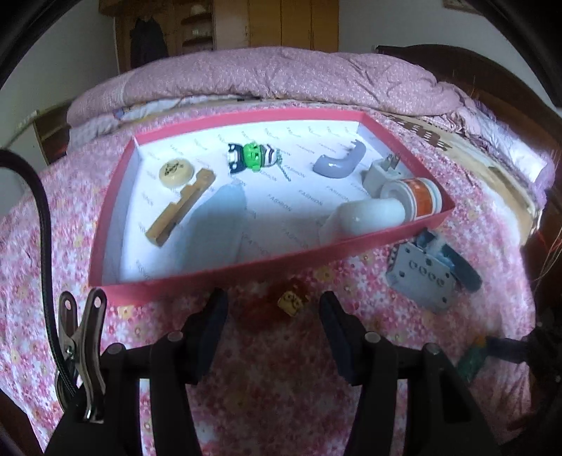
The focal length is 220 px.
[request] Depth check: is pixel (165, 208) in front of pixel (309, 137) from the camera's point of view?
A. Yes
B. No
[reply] A
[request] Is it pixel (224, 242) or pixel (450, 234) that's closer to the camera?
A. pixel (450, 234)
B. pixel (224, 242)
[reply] B
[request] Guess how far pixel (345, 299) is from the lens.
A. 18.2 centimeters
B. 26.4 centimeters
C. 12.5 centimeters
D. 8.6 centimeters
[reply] C
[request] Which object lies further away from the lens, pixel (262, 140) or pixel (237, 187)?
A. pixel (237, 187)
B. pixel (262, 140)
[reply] B
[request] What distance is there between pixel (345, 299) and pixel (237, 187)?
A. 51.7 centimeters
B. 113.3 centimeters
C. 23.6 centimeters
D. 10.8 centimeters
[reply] D
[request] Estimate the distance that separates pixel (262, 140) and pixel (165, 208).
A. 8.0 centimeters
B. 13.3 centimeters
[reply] B
